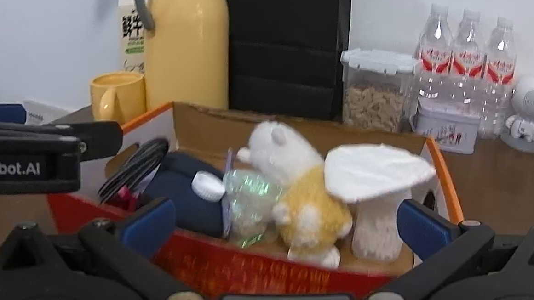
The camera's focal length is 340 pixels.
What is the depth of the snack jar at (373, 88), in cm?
55.2
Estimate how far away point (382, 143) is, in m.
0.380
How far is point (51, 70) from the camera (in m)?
0.976
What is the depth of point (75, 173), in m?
0.116
